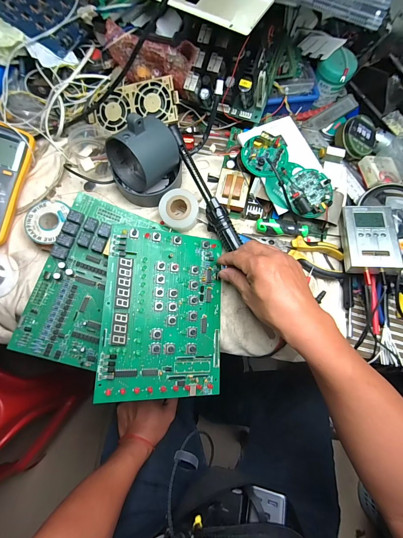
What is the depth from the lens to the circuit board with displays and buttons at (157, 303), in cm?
35.4
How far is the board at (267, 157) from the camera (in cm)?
40.9
